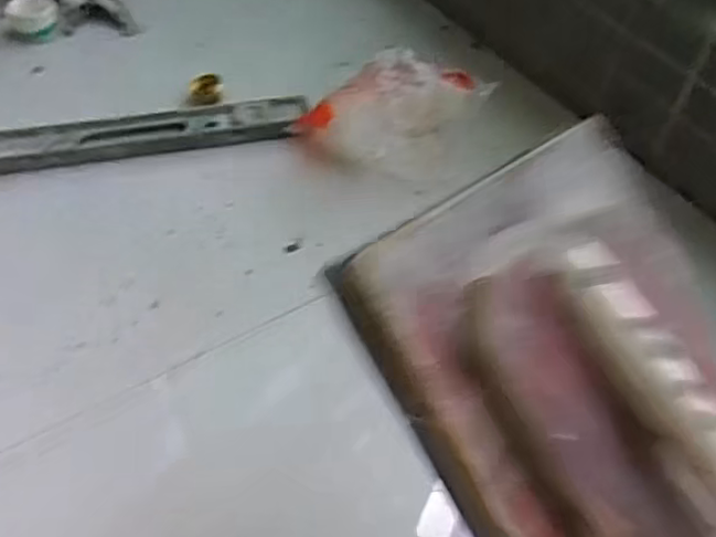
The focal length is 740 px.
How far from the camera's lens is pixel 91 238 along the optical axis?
0.770 metres

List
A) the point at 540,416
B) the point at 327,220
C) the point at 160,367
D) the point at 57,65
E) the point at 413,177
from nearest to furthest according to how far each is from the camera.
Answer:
the point at 540,416
the point at 160,367
the point at 327,220
the point at 413,177
the point at 57,65

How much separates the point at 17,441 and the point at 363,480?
318mm

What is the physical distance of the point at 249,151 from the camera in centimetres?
86.7

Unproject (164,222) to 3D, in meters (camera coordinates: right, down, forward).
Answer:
(-0.208, -0.049, 0.791)

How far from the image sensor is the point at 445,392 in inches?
12.38

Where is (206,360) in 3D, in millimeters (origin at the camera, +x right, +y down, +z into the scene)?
(-141, 86, 683)

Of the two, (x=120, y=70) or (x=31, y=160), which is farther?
(x=120, y=70)

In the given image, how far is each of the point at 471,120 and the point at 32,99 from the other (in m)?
0.549

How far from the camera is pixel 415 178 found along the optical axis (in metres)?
0.875

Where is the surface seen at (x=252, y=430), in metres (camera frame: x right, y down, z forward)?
(-0.093, 0.142, 0.641)

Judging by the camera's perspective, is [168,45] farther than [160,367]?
Yes

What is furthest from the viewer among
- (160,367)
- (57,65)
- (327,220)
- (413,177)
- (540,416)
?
(57,65)

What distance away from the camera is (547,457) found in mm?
312

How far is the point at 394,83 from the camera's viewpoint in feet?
2.622

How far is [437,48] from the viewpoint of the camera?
1.043m

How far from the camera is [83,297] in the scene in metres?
0.729

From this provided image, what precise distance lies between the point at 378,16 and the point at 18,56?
49.8 centimetres

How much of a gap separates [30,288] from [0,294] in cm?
2.8

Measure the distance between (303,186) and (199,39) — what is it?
33.9 cm

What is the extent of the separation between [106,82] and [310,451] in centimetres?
60.2

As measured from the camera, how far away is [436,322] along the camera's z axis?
0.314 m

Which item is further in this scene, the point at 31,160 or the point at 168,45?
the point at 168,45
